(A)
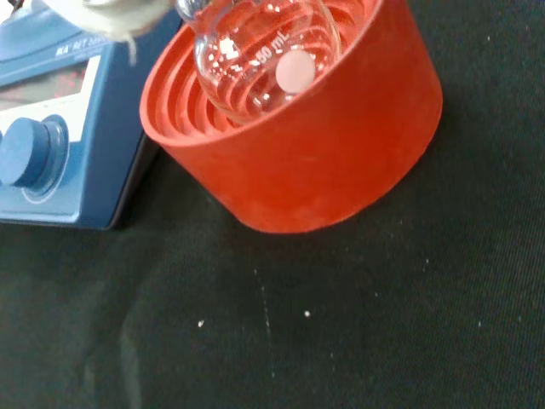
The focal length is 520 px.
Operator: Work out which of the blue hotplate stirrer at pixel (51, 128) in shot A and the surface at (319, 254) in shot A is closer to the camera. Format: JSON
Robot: {"value": "surface at (319, 254) in shot A"}
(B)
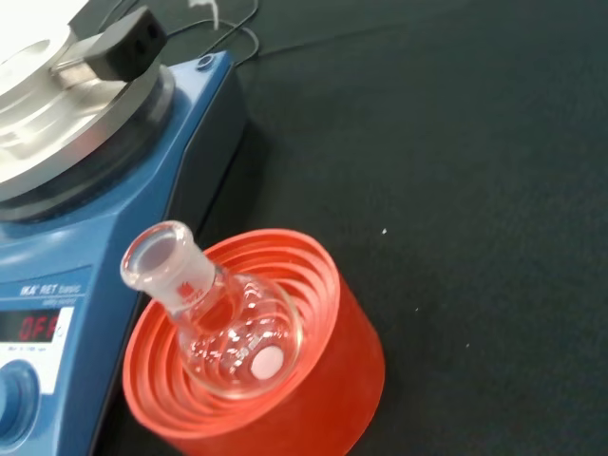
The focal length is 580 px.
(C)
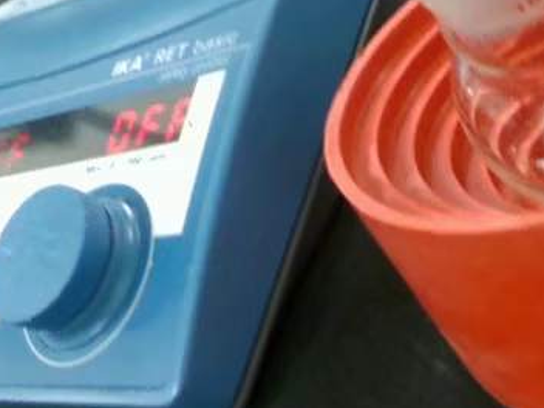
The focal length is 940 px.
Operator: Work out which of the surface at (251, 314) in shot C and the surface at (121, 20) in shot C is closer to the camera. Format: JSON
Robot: {"value": "surface at (251, 314) in shot C"}
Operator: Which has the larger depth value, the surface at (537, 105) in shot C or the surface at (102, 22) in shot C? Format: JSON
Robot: {"value": "surface at (102, 22) in shot C"}
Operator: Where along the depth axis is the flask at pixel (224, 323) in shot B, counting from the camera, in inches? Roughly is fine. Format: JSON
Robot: {"value_in": 8}
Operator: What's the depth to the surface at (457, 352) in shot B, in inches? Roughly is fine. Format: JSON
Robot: {"value_in": 9}
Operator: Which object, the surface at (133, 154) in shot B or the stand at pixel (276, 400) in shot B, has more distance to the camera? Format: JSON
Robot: {"value": "surface at (133, 154) in shot B"}
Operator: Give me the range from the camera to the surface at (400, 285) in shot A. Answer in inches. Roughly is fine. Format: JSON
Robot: {"value_in": 6}
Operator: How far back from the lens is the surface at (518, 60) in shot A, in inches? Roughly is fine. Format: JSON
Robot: {"value_in": 7}
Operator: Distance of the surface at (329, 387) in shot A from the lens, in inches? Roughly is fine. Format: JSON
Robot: {"value_in": 6}
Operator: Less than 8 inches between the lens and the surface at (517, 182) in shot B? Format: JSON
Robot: {"value": false}
